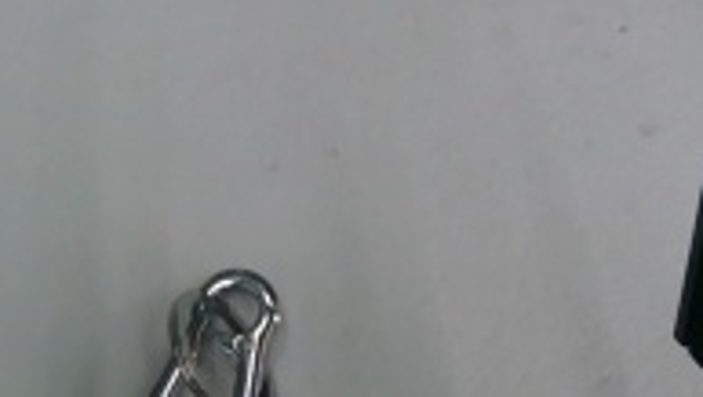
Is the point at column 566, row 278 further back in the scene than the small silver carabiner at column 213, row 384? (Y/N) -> Y
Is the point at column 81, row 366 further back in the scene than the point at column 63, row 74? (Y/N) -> N
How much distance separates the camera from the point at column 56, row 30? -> Approximately 19.1 cm
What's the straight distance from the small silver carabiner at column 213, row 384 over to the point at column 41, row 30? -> Approximately 9.9 cm
